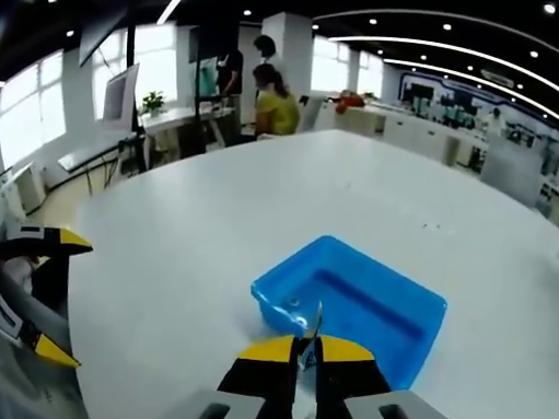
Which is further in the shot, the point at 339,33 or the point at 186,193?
the point at 339,33

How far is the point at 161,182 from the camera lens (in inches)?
22.10

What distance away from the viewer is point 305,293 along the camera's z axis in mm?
258

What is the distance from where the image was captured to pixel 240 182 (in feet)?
1.77

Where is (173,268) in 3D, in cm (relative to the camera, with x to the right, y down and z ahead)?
(-15.2, 8.0, 29.6)

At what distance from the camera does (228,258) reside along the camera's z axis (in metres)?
0.32

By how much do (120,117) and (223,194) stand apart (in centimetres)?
52.9

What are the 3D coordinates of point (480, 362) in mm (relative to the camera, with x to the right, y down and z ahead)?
(225, 174, 142)

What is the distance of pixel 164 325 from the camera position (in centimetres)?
21.7

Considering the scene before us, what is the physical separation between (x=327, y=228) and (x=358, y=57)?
6.12 metres

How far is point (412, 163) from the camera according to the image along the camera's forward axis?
71.4cm

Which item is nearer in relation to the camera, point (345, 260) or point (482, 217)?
point (345, 260)

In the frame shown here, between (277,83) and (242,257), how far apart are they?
1684 millimetres

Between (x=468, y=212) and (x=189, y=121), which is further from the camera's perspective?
(x=189, y=121)

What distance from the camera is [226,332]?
21.7 centimetres

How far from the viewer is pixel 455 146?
2136mm

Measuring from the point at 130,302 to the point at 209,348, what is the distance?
13.1 centimetres
